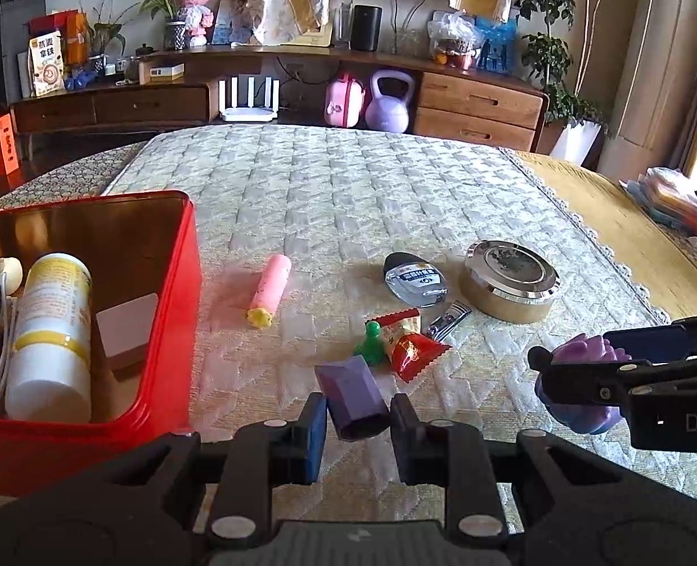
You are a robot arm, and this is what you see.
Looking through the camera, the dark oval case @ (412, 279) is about 28 centimetres away.
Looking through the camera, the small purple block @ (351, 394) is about 15 centimetres away.
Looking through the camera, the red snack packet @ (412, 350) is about 22 centimetres away.
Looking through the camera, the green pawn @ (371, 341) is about 24 centimetres away.
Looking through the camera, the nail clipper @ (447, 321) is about 27 centimetres away.
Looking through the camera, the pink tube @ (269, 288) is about 26 centimetres away.
